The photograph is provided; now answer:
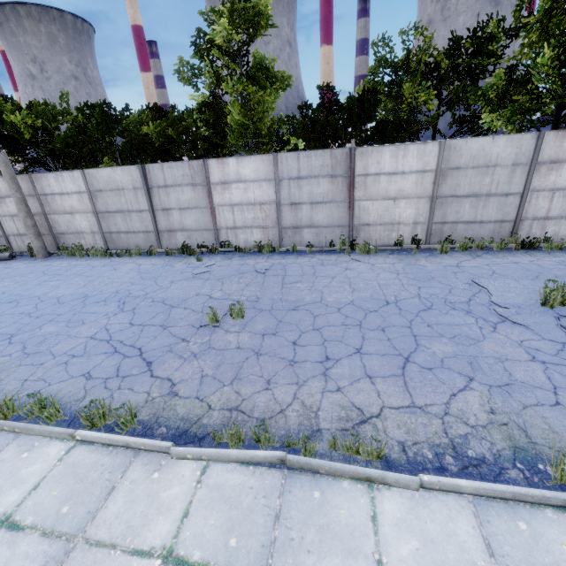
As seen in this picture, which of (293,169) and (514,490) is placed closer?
(514,490)

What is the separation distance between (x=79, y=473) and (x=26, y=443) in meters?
1.18

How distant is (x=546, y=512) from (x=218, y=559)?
3282mm

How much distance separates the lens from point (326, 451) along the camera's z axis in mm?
3611

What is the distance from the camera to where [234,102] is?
10.6 metres

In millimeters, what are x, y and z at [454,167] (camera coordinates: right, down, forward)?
(5924, -3995, 9797)

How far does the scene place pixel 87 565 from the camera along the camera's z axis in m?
2.72

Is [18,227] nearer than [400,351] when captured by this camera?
No

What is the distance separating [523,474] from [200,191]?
12373 millimetres

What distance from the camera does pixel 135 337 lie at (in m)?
6.45

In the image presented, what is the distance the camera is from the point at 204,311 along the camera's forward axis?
7.36 metres

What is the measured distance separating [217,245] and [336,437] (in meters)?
10.4

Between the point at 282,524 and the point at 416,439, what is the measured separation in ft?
6.37

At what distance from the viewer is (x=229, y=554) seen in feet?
8.92

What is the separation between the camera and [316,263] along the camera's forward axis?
399 inches

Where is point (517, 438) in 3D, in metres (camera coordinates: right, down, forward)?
(2.98, 1.97, 3.60)

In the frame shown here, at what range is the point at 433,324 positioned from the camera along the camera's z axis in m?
6.09

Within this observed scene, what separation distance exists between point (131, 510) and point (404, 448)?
3.27 m

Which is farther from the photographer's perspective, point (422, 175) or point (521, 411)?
point (422, 175)

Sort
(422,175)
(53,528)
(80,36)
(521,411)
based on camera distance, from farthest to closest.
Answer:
(80,36) > (422,175) > (521,411) > (53,528)

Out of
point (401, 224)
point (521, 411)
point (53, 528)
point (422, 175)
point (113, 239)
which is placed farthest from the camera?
point (113, 239)

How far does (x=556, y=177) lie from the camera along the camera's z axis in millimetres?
9484

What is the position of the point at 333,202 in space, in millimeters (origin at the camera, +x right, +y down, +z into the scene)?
(1992, -3170, 11086)
